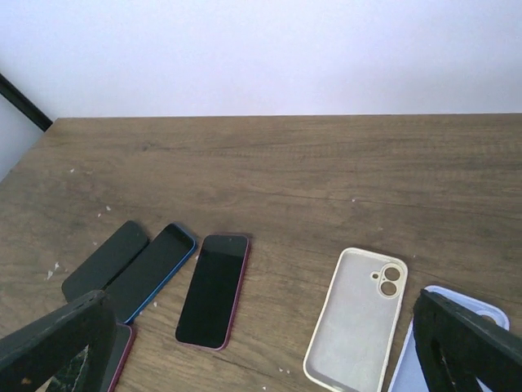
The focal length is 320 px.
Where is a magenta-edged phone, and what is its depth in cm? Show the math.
Location: (213, 296)
Opposite edges: (199, 346), (227, 233)
Apparent size = √((227 - 199)² + (346 - 233)²) = 116 px
Actual size ≈ 14.6 cm
Distance from the camera = focal length · actual size / apparent size = 320 · 14.6 / 116 = 40.3 cm
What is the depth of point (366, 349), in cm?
32.1
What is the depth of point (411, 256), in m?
0.363
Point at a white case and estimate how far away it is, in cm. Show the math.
Location: (347, 355)
Opposite edges: (320, 313), (393, 331)
Apparent size = √((393 - 320)² + (331 - 313)²) = 75 px
Actual size ≈ 7.6 cm
Distance from the camera = focal length · actual size / apparent size = 320 · 7.6 / 75 = 32.4 cm
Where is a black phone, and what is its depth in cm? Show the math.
Location: (95, 273)
Opposite edges: (67, 300), (142, 229)
Apparent size = √((142 - 67)² + (300 - 229)²) = 103 px
Actual size ≈ 14.9 cm
Distance from the camera = focal length · actual size / apparent size = 320 · 14.9 / 103 = 46.3 cm
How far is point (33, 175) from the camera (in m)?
0.717
